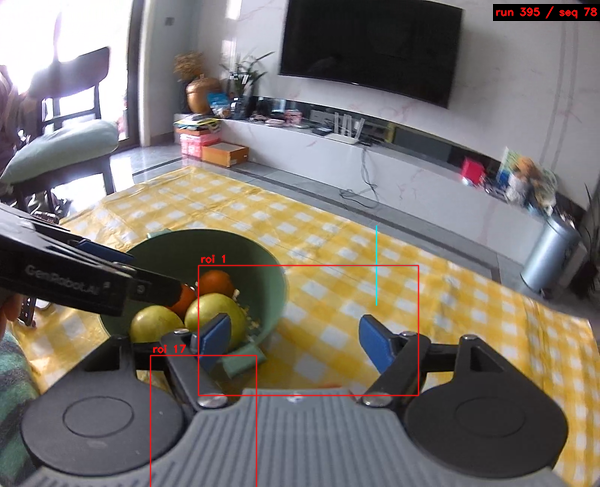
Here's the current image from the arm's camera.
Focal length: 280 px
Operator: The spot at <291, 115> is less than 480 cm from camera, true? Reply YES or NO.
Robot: YES.
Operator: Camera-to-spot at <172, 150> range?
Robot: ~223 cm.
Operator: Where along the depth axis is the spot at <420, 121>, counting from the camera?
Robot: ~152 cm.
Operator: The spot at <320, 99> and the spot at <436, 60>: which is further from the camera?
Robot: The spot at <320, 99>.
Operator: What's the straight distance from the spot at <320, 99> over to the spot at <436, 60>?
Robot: ~88 cm.
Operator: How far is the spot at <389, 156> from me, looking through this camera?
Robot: ~153 cm.
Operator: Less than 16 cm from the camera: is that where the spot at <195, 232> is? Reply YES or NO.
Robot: NO.
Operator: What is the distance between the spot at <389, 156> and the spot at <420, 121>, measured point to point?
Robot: ~37 cm.
